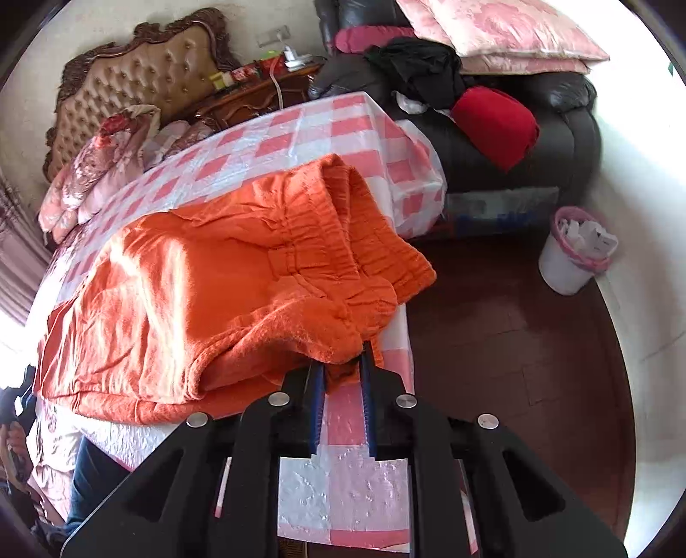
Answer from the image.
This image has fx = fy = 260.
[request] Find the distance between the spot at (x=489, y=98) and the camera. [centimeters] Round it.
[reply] ~43 centimeters
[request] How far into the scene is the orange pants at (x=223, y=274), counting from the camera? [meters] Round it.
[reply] ~0.15 meters
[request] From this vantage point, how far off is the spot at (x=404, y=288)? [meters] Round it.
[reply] ~0.15 meters
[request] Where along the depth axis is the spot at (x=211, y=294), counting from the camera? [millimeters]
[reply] ~135 millimeters
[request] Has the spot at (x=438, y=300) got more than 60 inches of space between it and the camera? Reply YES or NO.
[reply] NO
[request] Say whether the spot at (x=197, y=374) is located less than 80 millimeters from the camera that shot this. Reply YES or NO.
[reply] NO
